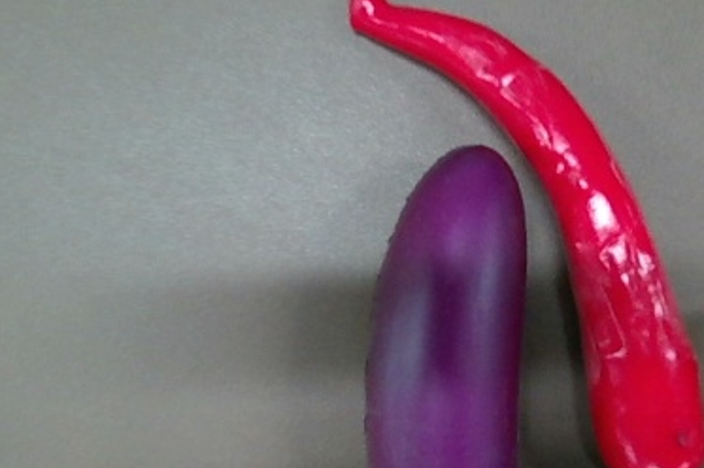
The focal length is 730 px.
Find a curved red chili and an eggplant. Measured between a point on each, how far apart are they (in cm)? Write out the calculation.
Curved red chili: pixel (644, 376), depth ≈ 19.6 cm
Eggplant: pixel (442, 376), depth ≈ 17.0 cm
Difference across the image ≈ 5.4 cm
Depth difference = 19.6 - 17.0 = 2.6 cm
Straight-line distance = sqrt(difference across the image^2 + depth difference^2) = sqrt(5.4^2 + 2.6^2) = 6.0 cm
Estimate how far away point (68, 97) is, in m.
0.201
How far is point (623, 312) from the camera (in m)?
0.196
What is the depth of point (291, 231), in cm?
20.9
